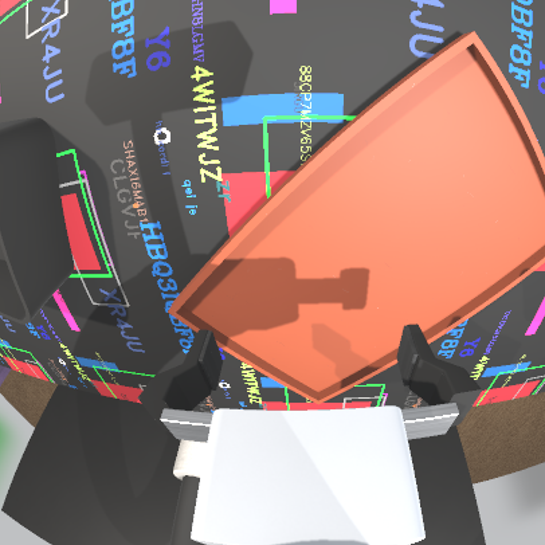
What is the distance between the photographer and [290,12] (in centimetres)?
10.7

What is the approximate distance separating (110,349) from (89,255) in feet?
0.360

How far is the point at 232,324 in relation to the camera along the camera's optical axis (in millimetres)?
218

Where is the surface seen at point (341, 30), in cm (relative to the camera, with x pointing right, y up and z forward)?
(2.9, 11.7, 10.9)

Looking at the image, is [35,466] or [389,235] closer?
[389,235]

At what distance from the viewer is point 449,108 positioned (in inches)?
4.68

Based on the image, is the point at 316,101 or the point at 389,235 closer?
the point at 316,101

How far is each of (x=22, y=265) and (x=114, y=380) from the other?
19.7 cm

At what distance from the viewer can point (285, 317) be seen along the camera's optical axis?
209mm

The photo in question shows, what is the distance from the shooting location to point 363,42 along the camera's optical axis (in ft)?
0.365

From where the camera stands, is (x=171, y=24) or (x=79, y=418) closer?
(x=171, y=24)

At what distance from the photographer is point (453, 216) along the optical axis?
15.2 cm

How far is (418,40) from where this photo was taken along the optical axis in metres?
0.105

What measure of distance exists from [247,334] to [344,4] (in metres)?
0.219

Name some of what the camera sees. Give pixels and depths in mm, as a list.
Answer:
- tray (385,231): 164 mm
- bin (15,214): 136 mm

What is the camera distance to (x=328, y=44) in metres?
0.115

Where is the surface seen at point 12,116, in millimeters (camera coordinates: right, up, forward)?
(-196, 113, 143)

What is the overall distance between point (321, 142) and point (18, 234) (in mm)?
189
